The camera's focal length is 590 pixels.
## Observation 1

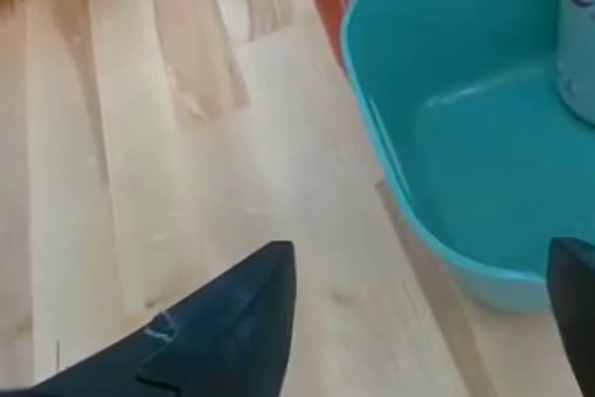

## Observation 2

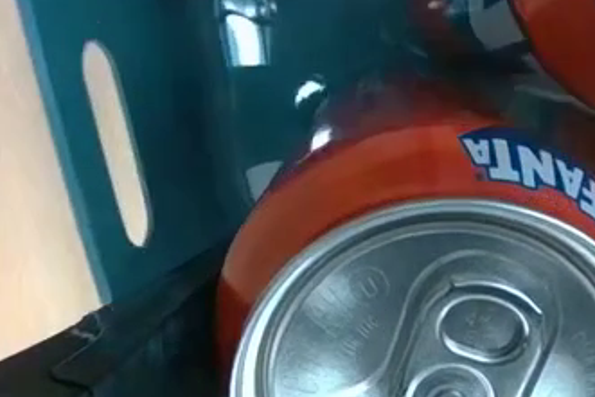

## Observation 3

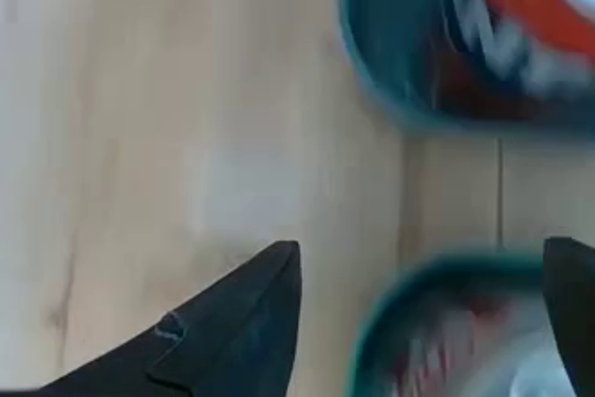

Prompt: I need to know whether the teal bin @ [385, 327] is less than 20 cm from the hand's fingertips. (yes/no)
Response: Yes

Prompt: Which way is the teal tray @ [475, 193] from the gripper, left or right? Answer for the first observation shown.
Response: Right

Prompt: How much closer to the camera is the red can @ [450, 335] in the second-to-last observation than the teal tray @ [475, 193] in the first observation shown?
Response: 19.1 cm

